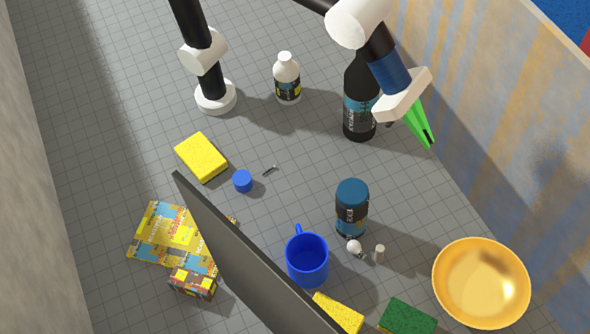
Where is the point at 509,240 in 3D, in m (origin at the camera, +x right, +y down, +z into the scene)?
(0.636, 0.219, 1.658)

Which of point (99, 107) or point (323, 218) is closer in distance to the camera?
point (323, 218)

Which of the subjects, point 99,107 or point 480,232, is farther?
point 99,107

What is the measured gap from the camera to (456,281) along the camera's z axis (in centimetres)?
108.2

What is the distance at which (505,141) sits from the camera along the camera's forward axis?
1462 mm

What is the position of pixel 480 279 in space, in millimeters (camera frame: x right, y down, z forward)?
(360, 218, 1082)

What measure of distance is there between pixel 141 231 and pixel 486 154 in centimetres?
97.0

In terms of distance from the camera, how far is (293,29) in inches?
57.74

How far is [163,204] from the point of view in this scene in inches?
47.45

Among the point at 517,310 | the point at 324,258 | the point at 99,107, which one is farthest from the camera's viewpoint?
the point at 99,107

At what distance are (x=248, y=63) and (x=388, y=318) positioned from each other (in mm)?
727

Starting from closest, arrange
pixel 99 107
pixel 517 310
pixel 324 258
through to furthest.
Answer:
pixel 517 310
pixel 324 258
pixel 99 107

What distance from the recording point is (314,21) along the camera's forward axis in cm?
147.7

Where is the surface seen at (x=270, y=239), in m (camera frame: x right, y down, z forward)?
(-0.052, 0.151, 1.158)

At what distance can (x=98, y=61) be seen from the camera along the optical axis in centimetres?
145.1

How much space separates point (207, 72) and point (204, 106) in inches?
4.14

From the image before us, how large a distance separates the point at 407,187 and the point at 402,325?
0.309m

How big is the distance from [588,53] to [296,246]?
4.836 ft

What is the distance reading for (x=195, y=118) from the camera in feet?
4.378

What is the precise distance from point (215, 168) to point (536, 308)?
704mm

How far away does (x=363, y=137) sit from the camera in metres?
1.251

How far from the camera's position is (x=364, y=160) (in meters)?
1.243

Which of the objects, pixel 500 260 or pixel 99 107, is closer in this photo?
pixel 500 260
